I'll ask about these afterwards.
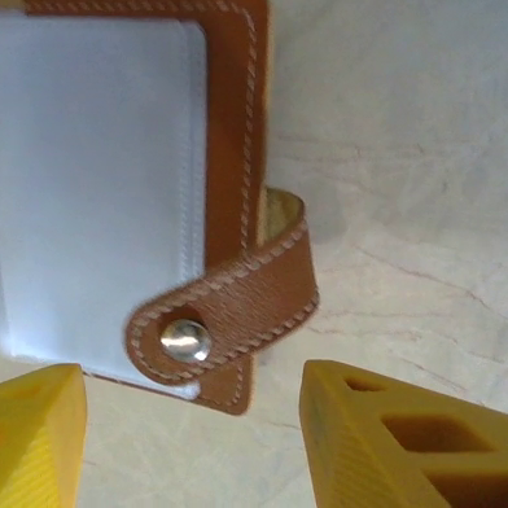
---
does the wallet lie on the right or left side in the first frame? left
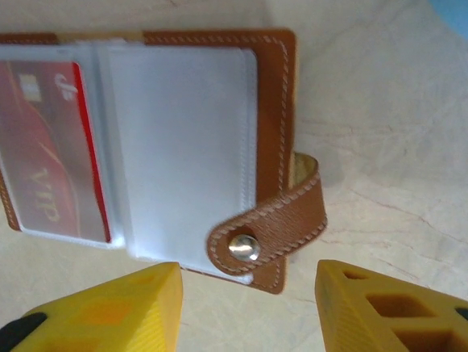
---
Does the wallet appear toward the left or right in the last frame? left
